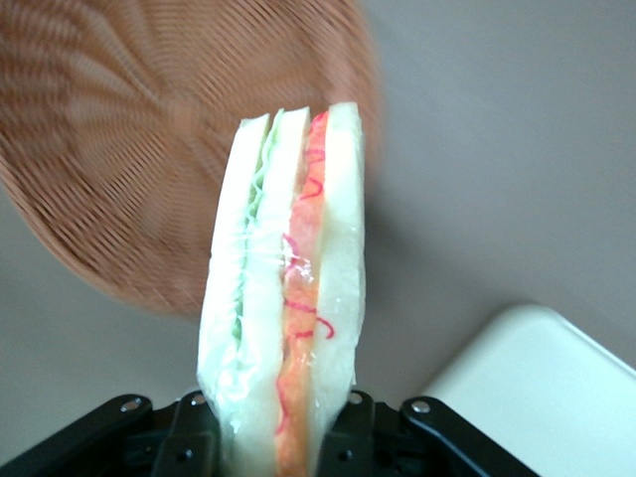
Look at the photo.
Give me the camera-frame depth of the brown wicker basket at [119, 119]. 12.2 inches
